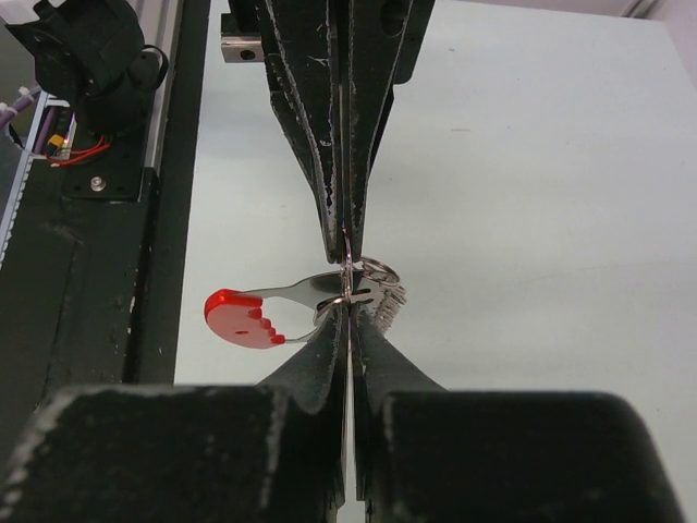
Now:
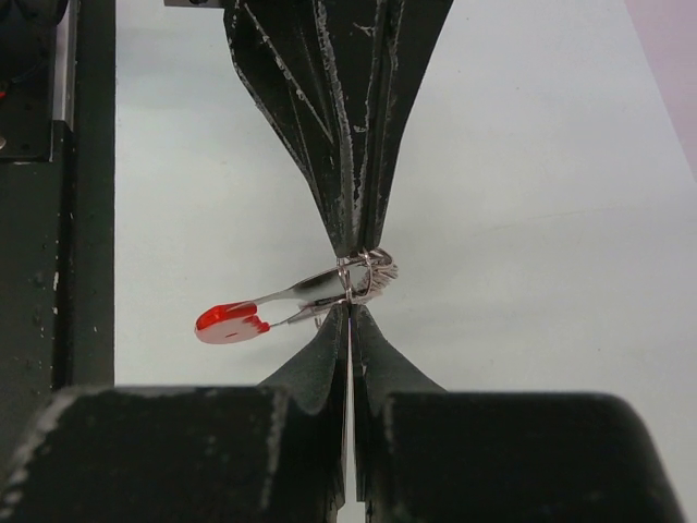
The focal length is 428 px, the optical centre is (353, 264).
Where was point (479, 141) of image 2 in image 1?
[527, 191]
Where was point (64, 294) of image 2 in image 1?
[138, 317]
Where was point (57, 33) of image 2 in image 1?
[155, 96]
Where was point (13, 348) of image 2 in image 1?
[92, 361]
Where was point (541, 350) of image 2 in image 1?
hidden
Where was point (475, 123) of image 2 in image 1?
[523, 174]
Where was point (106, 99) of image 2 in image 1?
[188, 150]
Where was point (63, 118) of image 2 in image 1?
[152, 165]
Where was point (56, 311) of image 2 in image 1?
[129, 331]
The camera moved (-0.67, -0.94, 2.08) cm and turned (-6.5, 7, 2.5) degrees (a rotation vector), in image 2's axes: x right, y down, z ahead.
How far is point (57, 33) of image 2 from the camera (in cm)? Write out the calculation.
In image 1: (155, 96)
Lens distortion: small
With the camera's turn undone = (155, 96) rotated by (6.5, -7, -2.5) degrees = (64, 34)
Shift in x = 64 - 57 = 7 px, too small to triangulate
Depth ~ 40.6 cm
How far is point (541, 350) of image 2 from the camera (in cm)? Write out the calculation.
In image 1: hidden, so can't triangulate
Depth ~ 43.4 cm
